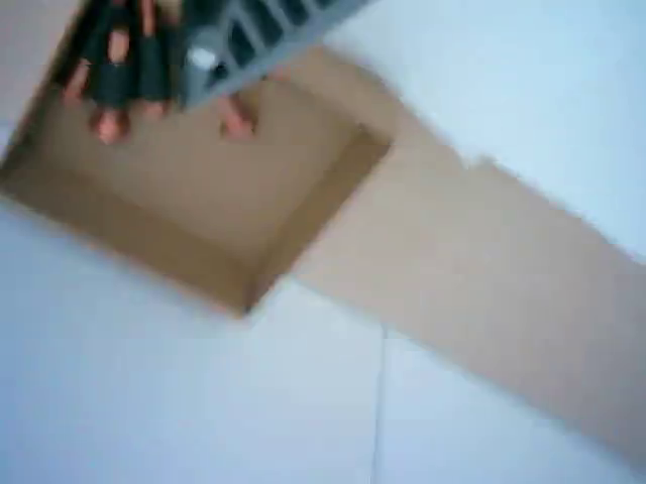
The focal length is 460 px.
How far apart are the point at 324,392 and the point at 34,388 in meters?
0.27

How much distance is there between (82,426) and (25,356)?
95mm

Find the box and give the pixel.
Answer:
(304, 202)

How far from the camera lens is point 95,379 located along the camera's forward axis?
1.433 feet

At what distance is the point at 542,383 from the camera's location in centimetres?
47.1

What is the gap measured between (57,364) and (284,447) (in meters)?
0.23

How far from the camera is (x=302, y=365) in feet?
1.53

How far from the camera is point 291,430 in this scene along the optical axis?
0.42 meters

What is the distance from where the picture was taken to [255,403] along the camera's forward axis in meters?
0.43

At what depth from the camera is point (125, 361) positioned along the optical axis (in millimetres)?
453

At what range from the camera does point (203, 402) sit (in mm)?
431

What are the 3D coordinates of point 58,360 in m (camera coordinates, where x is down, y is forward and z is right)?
(0.121, 0.443, -0.249)

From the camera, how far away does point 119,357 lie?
454mm

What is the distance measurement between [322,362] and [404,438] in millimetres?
105

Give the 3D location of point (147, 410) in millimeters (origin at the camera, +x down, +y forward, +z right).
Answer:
(161, 422, -155)
